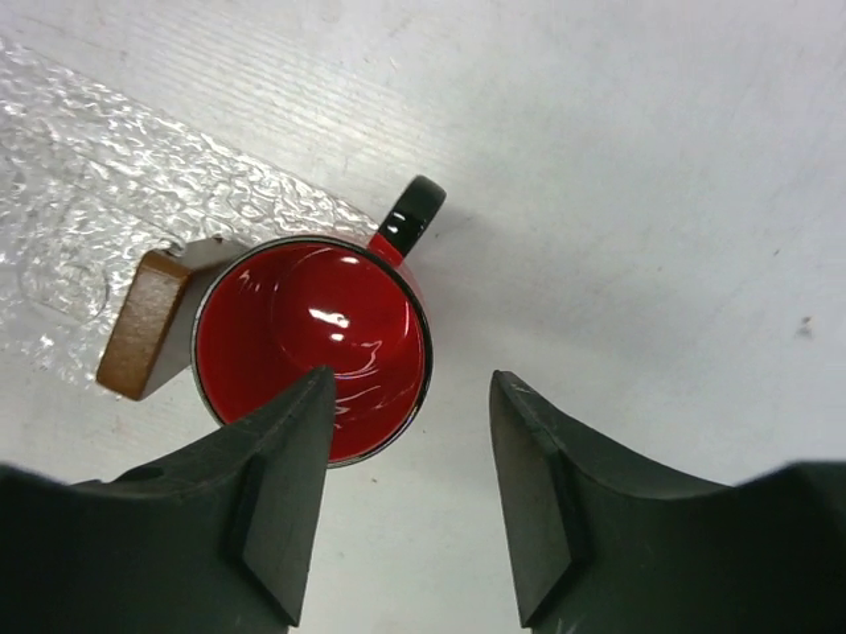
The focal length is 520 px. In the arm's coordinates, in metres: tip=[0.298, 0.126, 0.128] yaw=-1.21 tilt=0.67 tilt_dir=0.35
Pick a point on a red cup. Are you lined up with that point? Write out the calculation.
Red cup: at (304, 303)
Where the gripper would land if it went straight down: (412, 302)
Error right in the picture ≈ -0.054 m
Error up in the picture ≈ 0.002 m
Picture right, in the arm's axes = (cos(yaw), sin(yaw)) = (cos(-1.21), sin(-1.21)) = (0.353, -0.936)
Picture up, in the arm's axes = (-sin(yaw), cos(yaw)) = (0.936, 0.353)
Move = error right · picture right + error up · picture up = -0.054 · (0.353, -0.936) + 0.002 · (0.936, 0.353) = (-0.017, 0.051) m
Target = tip + move = (0.298, 0.126) + (-0.017, 0.051) = (0.281, 0.177) m
Distance to move = √((-0.017)² + 0.051²) = 0.054 m
Lined up (within 0.02 m)? 0.054 ≥ 0.02, so no
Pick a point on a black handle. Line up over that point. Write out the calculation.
Black handle: at (415, 210)
Where the gripper would land if it went straight down: (412, 302)
Error right in the picture ≈ 0.002 m
Error up in the picture ≈ 0.047 m
Picture right, in the arm's axes = (cos(yaw), sin(yaw)) = (cos(-1.21), sin(-1.21)) = (0.353, -0.936)
Picture up, in the arm's axes = (-sin(yaw), cos(yaw)) = (0.936, 0.353)
Move = error right · picture right + error up · picture up = 0.002 · (0.353, -0.936) + 0.047 · (0.936, 0.353) = (0.045, 0.015) m
Target = tip + move = (0.298, 0.126) + (0.045, 0.015) = (0.343, 0.141) m
Distance to move = √(0.045² + 0.015²) = 0.047 m
Lined up to begin with (within 0.02 m)? 0.047 ≥ 0.02, so no
